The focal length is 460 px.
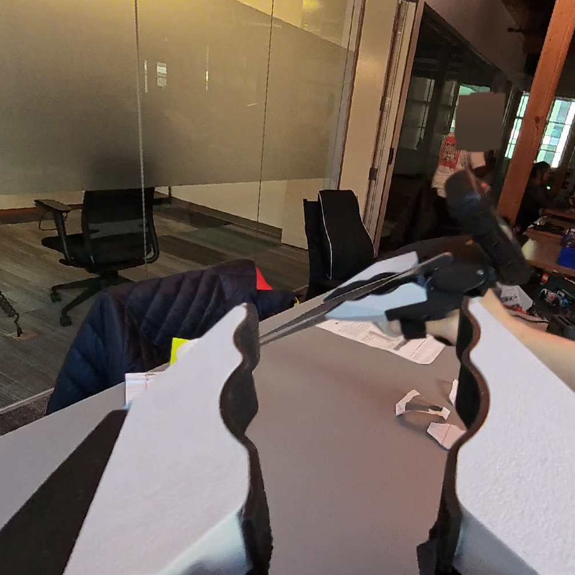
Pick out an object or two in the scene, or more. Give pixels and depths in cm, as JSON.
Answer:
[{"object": "grey table", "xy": [335, 478], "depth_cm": 50.6}]

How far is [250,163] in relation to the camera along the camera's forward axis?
3107mm

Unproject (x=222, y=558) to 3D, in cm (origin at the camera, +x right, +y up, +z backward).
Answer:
(-0.9, -4.1, -6.7)

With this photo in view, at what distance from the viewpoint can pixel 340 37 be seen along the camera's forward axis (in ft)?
11.58

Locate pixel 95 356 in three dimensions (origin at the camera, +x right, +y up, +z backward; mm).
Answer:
(-398, -161, -1059)

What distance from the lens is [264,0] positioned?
283.9 centimetres

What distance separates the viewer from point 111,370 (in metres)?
1.04

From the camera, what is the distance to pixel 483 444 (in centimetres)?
7.5

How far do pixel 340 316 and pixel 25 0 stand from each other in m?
2.02

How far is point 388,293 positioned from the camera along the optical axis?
43.5 centimetres

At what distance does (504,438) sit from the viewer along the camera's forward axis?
75 mm

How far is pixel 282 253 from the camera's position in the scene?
4.80 meters
